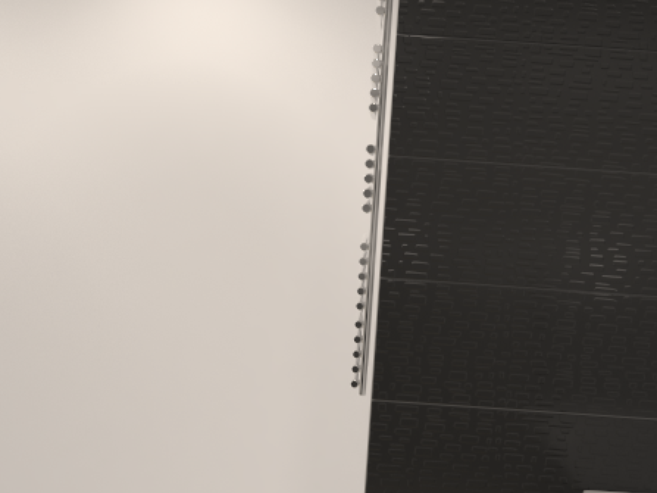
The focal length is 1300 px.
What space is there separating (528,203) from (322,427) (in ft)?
4.94

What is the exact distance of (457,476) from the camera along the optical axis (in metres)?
3.01

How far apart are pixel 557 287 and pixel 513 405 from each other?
0.29 m

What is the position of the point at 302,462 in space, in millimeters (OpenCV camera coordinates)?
(-82, 688, 4237)

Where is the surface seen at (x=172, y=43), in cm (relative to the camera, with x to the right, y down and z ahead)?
(-50, -65, 417)

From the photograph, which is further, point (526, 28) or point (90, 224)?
point (90, 224)

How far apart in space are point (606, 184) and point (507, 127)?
261 mm

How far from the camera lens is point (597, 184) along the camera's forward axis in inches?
116

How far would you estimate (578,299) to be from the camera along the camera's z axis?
2976 millimetres

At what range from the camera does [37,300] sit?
4.24 meters

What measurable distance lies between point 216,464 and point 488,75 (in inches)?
72.2

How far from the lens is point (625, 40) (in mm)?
2936

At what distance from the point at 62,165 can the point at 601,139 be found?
1.94 m

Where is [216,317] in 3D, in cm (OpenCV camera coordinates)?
(-36, 22, 422)

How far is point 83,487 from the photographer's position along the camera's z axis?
427 centimetres

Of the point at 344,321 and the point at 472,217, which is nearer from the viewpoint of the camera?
the point at 472,217

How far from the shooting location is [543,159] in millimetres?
2961

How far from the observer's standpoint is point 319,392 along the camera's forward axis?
4221 mm

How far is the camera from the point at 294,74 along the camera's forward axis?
13.7ft

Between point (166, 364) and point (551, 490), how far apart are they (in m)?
1.61

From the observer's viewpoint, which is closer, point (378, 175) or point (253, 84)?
point (378, 175)
